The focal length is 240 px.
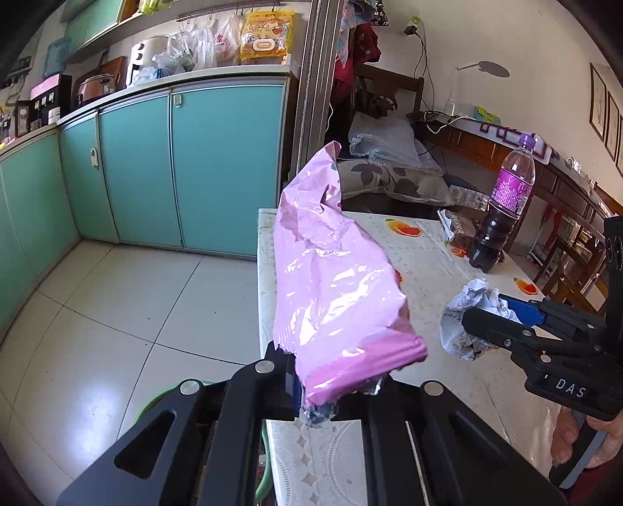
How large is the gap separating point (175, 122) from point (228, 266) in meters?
0.629

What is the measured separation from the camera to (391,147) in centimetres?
71.8

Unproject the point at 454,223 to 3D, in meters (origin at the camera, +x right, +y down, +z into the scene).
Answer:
(0.283, -0.077, 0.413)

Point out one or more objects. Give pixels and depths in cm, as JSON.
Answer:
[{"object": "Pocky snack bag", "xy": [335, 280], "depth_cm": 8.3}]

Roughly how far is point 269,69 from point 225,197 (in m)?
0.486

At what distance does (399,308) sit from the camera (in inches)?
2.67

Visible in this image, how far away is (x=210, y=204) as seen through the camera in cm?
84.4

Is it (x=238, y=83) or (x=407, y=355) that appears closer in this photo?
(x=407, y=355)

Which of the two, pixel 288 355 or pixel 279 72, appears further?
pixel 279 72

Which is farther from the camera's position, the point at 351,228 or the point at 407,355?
the point at 351,228

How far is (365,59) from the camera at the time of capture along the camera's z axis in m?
0.681

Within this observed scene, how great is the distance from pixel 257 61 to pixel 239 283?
1.064 m

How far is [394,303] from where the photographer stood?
0.225 ft

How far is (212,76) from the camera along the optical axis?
1.825 ft

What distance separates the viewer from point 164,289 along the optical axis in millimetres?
815

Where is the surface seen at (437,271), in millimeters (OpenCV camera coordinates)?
(191, 14, 329)

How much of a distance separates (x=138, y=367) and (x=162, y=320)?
0.202 metres

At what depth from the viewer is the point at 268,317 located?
0.226 meters
